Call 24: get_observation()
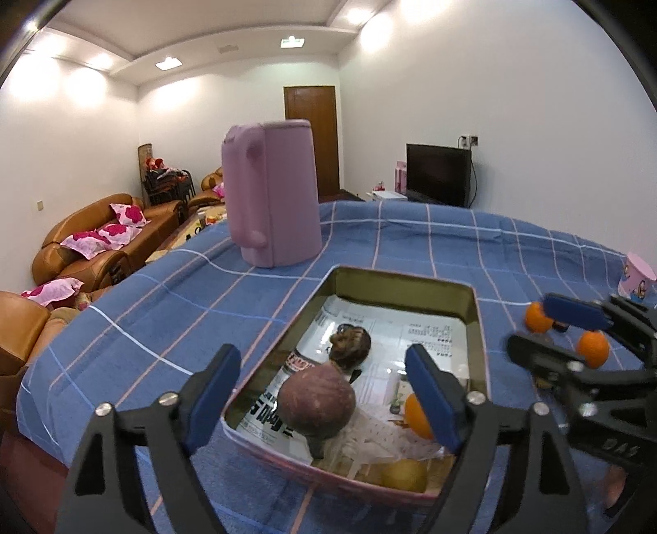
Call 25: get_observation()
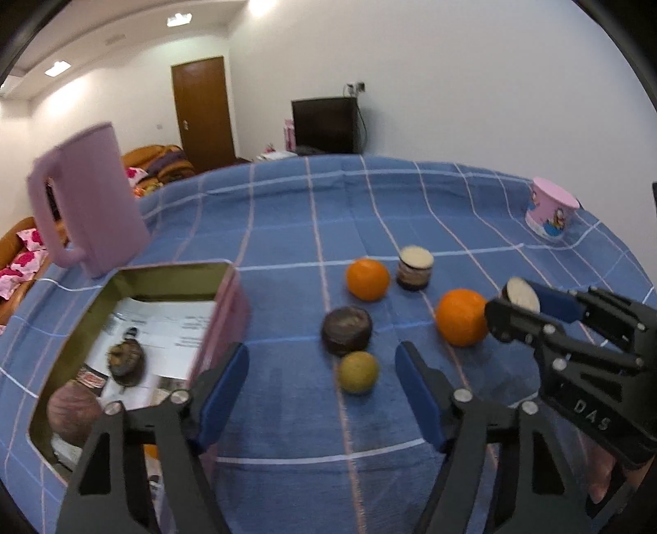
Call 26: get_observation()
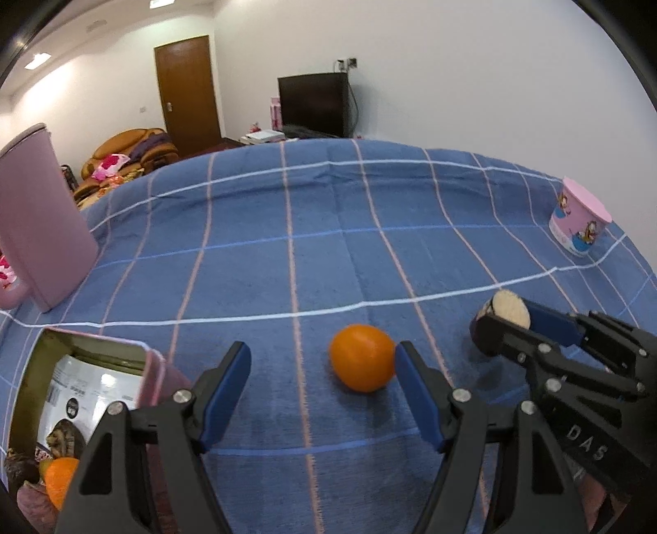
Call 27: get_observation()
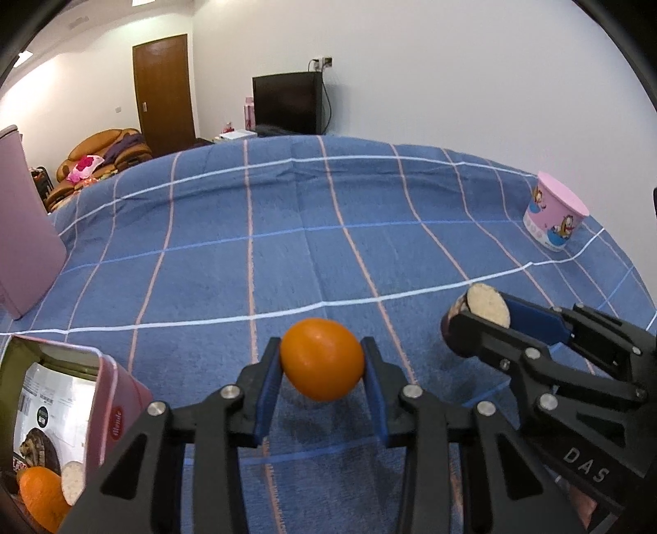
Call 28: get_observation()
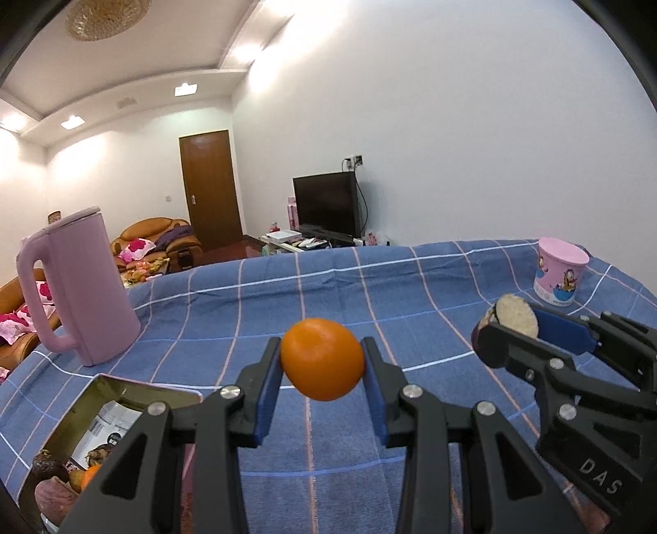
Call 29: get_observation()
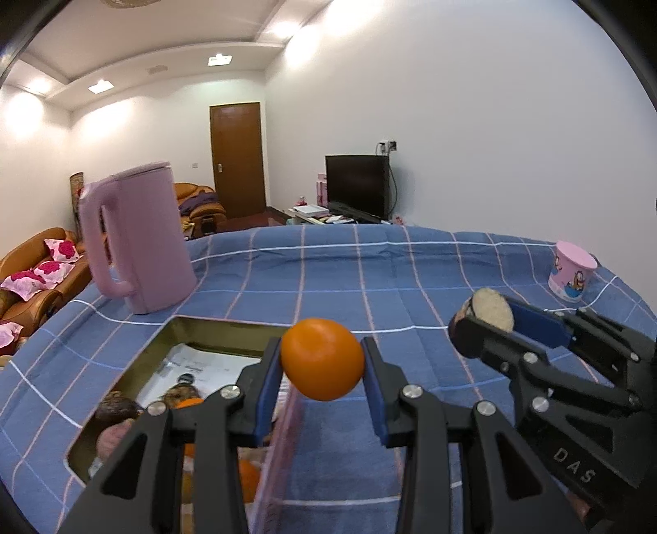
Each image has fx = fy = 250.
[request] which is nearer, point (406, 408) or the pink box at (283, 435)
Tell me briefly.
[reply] I'd say point (406, 408).
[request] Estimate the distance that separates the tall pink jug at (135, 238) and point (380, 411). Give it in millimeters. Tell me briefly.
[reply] Estimated: 356 millimeters.
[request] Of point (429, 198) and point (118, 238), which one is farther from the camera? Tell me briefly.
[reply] That would be point (429, 198).
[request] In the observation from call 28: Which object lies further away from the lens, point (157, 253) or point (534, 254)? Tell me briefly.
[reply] The more distant is point (157, 253).
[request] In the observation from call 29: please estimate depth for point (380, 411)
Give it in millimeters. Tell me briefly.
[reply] Roughly 74 millimeters.
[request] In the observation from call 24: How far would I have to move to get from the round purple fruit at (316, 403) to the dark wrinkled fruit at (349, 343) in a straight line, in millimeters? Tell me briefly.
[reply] The distance is about 79 millimeters.
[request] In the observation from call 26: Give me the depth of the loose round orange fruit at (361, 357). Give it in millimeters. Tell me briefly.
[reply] Close to 122 millimeters.
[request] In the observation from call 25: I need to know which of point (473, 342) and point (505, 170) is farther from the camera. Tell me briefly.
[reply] The farther one is point (505, 170).
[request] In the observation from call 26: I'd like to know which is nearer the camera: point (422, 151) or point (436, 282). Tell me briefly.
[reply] Pretty sure it's point (436, 282).
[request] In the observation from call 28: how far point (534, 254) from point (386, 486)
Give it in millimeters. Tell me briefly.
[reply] Looks like 456 millimeters.
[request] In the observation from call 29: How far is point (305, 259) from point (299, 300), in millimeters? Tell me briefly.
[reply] About 89 millimeters.
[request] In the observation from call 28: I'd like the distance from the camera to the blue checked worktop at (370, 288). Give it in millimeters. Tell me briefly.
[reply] The blue checked worktop at (370, 288) sits about 348 millimeters away.
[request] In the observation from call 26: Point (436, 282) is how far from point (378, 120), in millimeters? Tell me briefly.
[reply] The distance is about 1416 millimeters.
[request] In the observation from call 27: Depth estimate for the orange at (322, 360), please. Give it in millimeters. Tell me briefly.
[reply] 97 millimeters, roughly.
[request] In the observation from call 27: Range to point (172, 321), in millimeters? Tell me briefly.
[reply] 155 millimeters, roughly.
